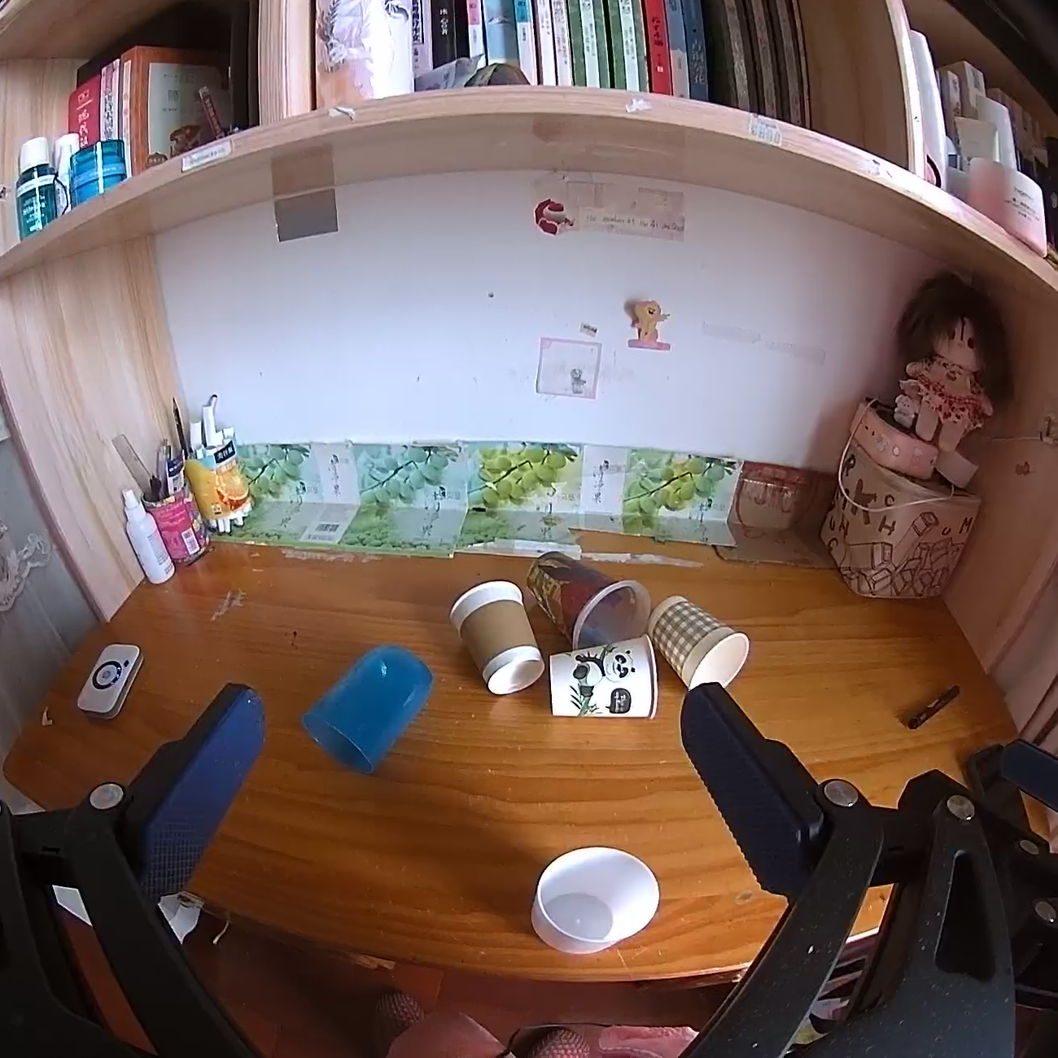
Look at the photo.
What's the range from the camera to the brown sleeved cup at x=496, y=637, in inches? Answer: roughly 16 inches
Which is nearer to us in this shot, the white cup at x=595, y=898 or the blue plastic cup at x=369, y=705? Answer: the white cup
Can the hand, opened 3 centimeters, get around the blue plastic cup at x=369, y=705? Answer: no
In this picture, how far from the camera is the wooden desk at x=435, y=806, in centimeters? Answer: roughly 34 centimeters
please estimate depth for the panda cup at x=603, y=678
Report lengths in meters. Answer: roughly 0.37 meters
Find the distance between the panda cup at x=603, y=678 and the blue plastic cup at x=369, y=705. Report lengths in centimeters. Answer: roughly 18 centimeters
